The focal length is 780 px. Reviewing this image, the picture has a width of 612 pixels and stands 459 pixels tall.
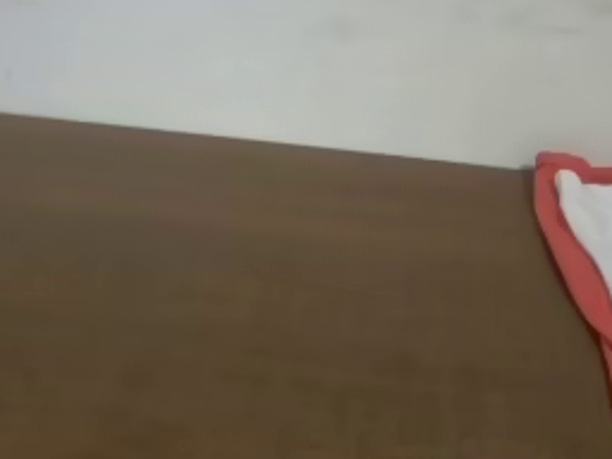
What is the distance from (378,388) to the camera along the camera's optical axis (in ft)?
1.14

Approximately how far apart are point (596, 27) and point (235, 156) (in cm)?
25.3

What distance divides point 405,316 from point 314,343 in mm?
51

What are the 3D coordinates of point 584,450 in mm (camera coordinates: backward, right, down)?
(-319, 119, 94)

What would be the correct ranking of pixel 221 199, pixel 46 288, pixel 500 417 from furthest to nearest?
pixel 221 199
pixel 46 288
pixel 500 417

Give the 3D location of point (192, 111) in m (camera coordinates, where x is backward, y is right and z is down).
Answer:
(-0.571, -0.080, -0.085)

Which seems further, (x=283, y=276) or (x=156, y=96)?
(x=156, y=96)

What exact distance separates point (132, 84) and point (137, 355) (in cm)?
26.4

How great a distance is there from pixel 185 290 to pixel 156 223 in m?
0.07

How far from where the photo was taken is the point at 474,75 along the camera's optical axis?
20.20 inches

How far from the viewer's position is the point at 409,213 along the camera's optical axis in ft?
1.58

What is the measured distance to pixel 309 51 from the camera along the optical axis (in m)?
0.53

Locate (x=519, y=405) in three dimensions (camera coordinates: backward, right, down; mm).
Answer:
(-341, 97, 79)

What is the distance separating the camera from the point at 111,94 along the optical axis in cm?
57.8

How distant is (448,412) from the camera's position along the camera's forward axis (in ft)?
1.11

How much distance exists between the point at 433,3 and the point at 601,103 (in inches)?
5.18

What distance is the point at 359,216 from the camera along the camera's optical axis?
1.567 feet

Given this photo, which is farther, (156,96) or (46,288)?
(156,96)

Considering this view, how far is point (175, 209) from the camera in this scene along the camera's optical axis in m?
0.48

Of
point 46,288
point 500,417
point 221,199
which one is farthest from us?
point 221,199

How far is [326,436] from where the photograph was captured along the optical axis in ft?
1.06

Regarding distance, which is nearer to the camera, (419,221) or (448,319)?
(448,319)

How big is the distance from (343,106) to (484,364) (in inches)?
9.52
